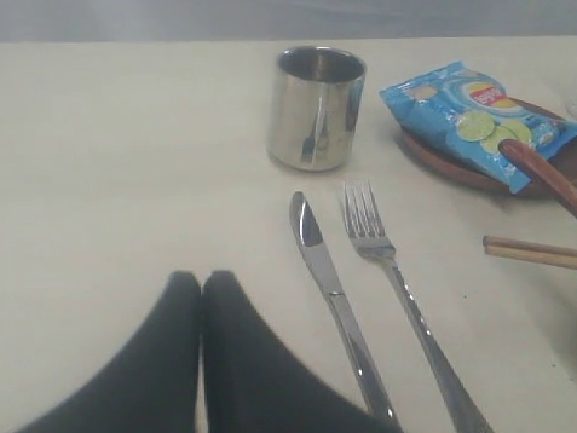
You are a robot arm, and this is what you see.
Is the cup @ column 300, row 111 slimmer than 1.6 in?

no

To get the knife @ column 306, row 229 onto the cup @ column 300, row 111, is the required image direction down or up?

up

